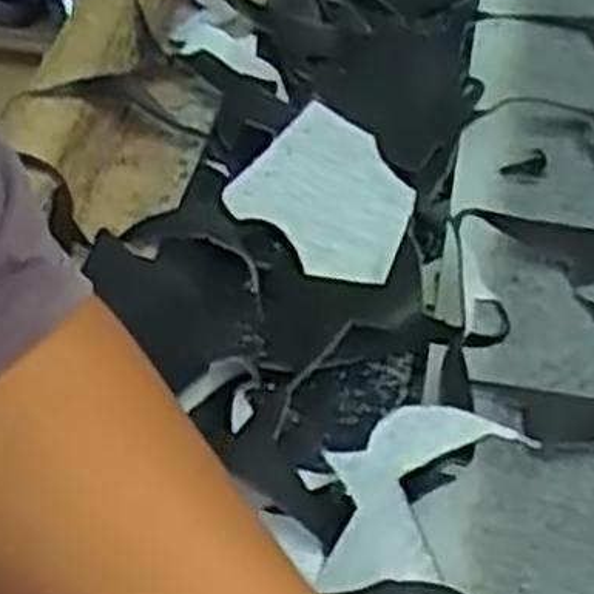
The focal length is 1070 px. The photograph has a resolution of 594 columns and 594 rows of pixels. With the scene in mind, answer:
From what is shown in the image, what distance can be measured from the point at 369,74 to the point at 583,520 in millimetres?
319

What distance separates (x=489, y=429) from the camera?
0.426 m

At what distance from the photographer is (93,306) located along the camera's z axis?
352 mm

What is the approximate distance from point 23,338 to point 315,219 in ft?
0.840

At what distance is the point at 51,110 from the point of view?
0.558 meters

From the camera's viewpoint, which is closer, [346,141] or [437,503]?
[437,503]

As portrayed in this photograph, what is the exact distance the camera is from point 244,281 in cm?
53.8

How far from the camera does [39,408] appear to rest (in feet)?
1.054

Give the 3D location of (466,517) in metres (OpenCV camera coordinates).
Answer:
(0.067, 0.087, 0.412)

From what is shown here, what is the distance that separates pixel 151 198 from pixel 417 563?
0.879 ft

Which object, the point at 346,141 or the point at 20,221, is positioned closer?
the point at 20,221

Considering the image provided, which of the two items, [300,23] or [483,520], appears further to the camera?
[300,23]

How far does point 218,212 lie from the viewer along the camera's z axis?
55.7cm

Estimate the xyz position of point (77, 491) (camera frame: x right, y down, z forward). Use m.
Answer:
(-0.064, 0.057, 0.312)

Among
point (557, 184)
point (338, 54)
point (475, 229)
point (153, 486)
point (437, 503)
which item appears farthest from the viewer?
point (338, 54)

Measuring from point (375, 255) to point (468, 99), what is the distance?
0.119 m

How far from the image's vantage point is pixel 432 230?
1.857 feet

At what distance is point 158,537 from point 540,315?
0.242 meters

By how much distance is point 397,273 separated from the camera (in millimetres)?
495

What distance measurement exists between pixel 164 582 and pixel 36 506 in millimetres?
45

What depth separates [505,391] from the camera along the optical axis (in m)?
0.453

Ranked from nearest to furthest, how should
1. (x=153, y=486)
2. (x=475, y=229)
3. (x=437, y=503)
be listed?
(x=153, y=486) → (x=437, y=503) → (x=475, y=229)

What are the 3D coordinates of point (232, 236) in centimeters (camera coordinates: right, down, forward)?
(-3.3, -3.0, 54.6)
